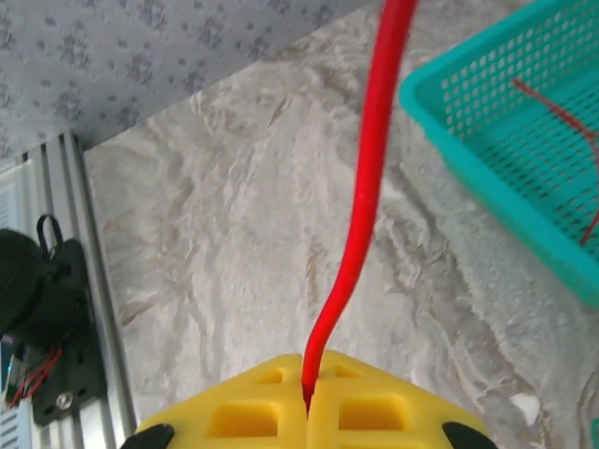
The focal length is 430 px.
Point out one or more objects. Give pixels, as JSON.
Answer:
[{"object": "red strand", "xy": [372, 167]}, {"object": "loose red wire", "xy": [578, 125]}]

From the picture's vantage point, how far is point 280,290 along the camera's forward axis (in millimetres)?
418

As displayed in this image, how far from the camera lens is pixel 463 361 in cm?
34.7

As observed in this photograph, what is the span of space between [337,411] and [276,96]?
0.531m

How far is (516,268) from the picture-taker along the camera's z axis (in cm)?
37.3

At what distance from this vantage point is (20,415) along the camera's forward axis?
1.377 feet

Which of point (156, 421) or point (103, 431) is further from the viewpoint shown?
point (103, 431)

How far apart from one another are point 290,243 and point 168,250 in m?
0.139

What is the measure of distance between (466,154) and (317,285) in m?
0.180

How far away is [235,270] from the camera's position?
1.452ft

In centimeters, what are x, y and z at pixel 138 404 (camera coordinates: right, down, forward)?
(-14.6, 16.3, 39.5)

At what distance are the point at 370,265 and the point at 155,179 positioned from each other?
0.966ft

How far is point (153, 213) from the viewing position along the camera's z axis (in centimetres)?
51.0

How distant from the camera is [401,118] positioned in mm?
490

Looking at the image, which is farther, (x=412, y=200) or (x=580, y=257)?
(x=412, y=200)

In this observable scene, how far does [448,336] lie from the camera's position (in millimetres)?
359

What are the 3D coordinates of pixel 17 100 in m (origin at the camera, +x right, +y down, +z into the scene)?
(-0.380, -0.168, 0.573)

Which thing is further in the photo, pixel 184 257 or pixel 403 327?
pixel 184 257
